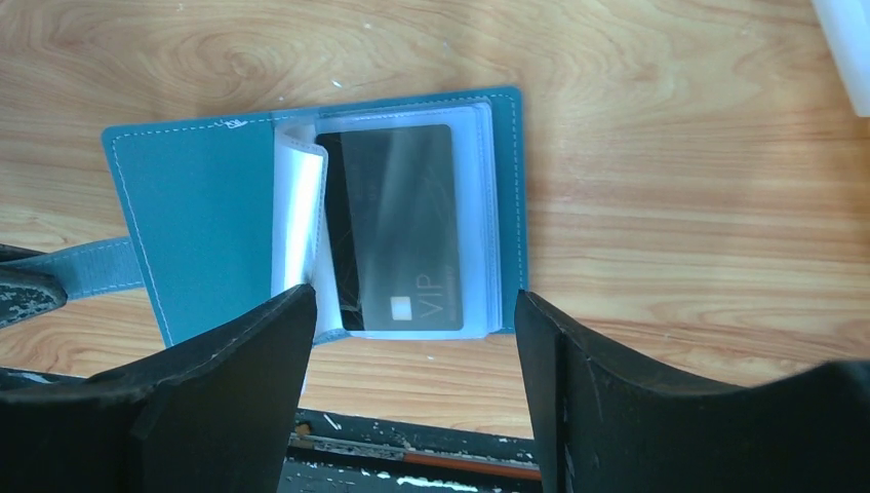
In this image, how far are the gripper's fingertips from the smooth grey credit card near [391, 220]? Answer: 1.6 inches
